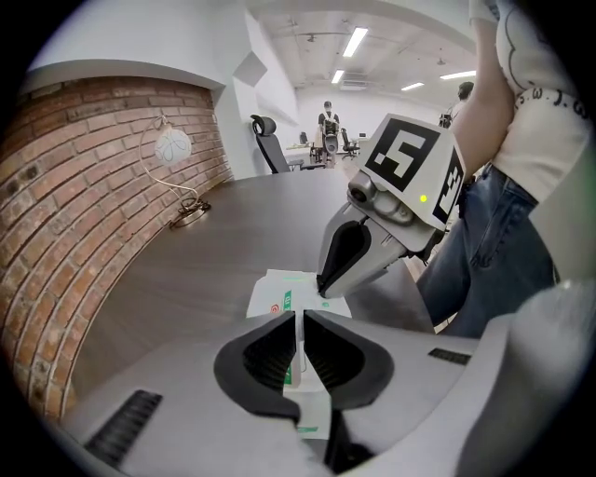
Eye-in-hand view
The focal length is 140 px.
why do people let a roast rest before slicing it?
resting helps the meat hold on to its juices when you cut it.
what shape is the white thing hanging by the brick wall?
it's round, like a ball.
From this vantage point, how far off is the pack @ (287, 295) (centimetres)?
16.3cm
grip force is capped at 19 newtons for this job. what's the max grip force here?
19 newtons
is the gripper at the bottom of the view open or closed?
it's nearly closed, with just a narrow gap between the black fingers.
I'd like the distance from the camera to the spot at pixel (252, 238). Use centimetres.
33.8cm
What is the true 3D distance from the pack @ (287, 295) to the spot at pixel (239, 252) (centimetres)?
18.7cm
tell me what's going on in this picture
two grippers are over a white and green item on a dark table, with a brick wall on the left, a person in jeans on the right and an office space behind.
